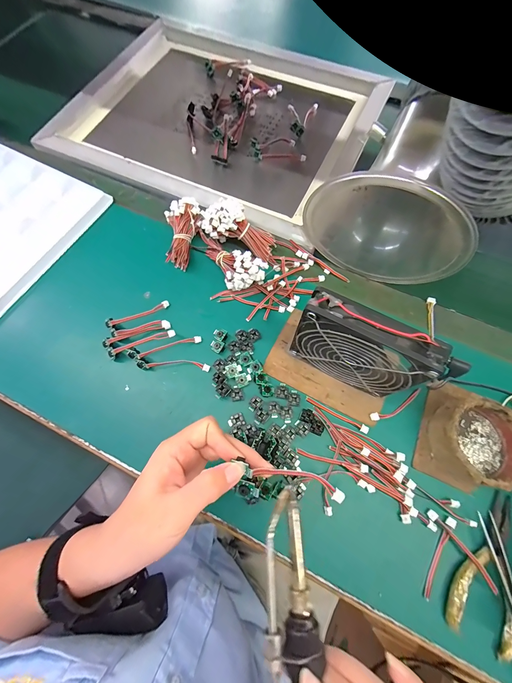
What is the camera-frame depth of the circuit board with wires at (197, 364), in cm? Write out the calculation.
Edges: (136, 363), (210, 366)
Real size across the line of sight ≈ 9.0 cm
Size in pixels = √((210 - 136)² + (366 - 363)²) = 74 px
Focal length ≈ 270 px
Distance = focal length · real size / size in pixels = 270 · 9.0 / 74 = 32.8 cm
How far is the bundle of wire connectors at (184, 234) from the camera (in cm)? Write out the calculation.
Edges: (189, 197), (176, 268)
Real size across the line of sight ≈ 10.0 cm
Size in pixels = √((189 - 176)² + (268 - 197)²) = 72 px
Distance = focal length · real size / size in pixels = 270 · 10.0 / 72 = 37.5 cm
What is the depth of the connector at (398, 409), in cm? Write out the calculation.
Edges: (370, 418), (420, 391)
Real size across the line of sight ≈ 6.7 cm
Size in pixels = √((420 - 370)² + (418 - 391)²) = 57 px
Distance = focal length · real size / size in pixels = 270 · 6.7 / 57 = 31.7 cm
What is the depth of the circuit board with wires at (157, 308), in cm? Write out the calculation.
Edges: (105, 324), (169, 304)
Real size across the line of sight ≈ 8.7 cm
Size in pixels = √((169 - 105)² + (324 - 304)²) = 67 px
Distance = focal length · real size / size in pixels = 270 · 8.7 / 67 = 35.1 cm
